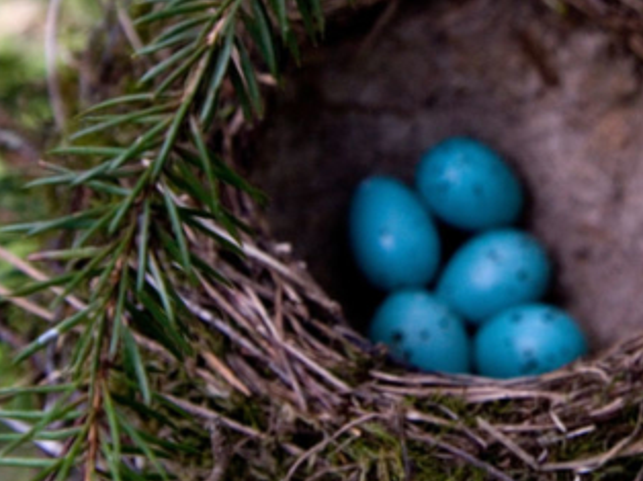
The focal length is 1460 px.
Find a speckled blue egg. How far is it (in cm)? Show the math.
Position in the image: (392, 234)
Endpoints: (371, 177), (412, 285)
Span in the image = sqrt((412 - 371)**2 + (285 - 177)**2) = 116 px
True span ~ 2.7 cm
Depth = focal length * true span / span in the image = 1460 * 2.7 / 116 = 34.0 cm
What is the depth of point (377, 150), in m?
0.365
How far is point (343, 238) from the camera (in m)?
0.357
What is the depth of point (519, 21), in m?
0.350
